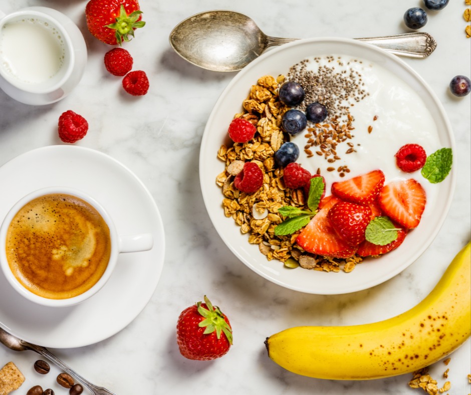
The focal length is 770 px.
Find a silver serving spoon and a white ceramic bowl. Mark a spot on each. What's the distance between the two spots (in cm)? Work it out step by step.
Silver serving spoon: at (251, 41), depth ~ 60.2 cm
White ceramic bowl: at (215, 166), depth ~ 58.5 cm
Gap across the image ~ 10.2 cm
Depth gap = 60.2 - 58.5 = 1.7 cm
Distance = sqrt(gap across the image**2 + depth gap**2) = sqrt(10.2**2 + 1.7**2) = 10.3 cm
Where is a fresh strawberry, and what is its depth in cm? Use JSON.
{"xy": [203, 332], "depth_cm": 57.2}
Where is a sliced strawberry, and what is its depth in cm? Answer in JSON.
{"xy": [323, 236], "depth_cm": 57.9}
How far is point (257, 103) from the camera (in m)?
0.580
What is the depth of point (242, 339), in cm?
62.0
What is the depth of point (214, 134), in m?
0.575
